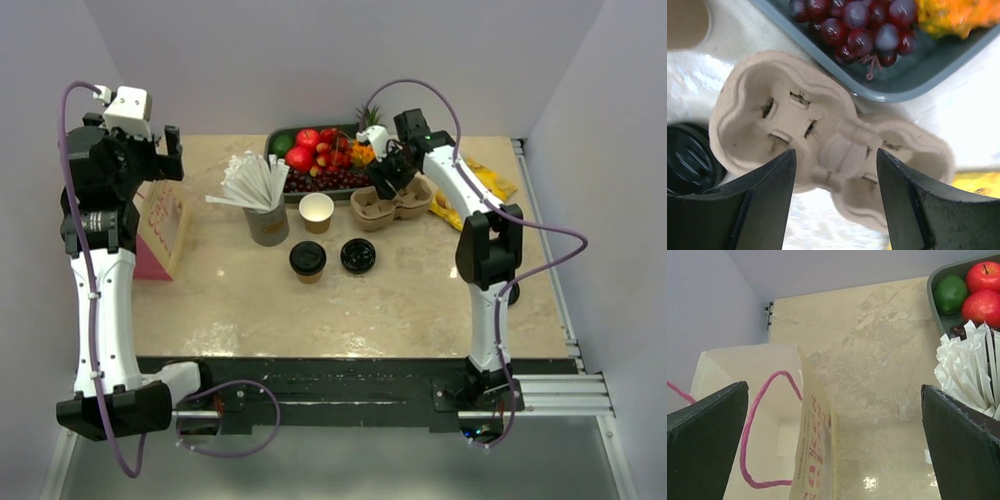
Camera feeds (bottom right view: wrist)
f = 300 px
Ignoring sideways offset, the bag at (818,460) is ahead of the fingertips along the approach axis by 0.04 m.
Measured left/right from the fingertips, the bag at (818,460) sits 0.03 m left.
